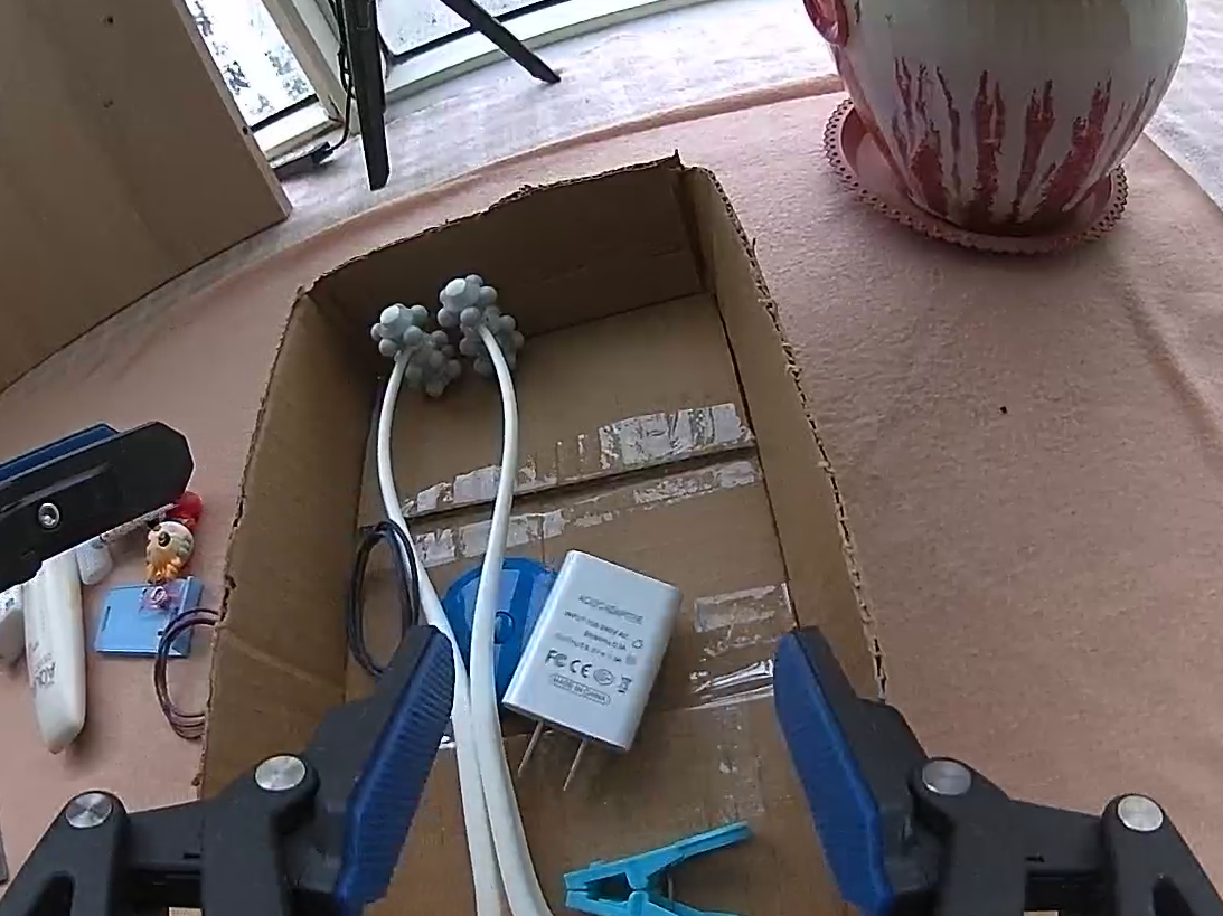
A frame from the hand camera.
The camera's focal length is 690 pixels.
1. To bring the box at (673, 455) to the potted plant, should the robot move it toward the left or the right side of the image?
Right
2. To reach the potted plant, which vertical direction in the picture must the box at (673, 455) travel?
Up
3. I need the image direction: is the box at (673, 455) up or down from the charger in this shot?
Up
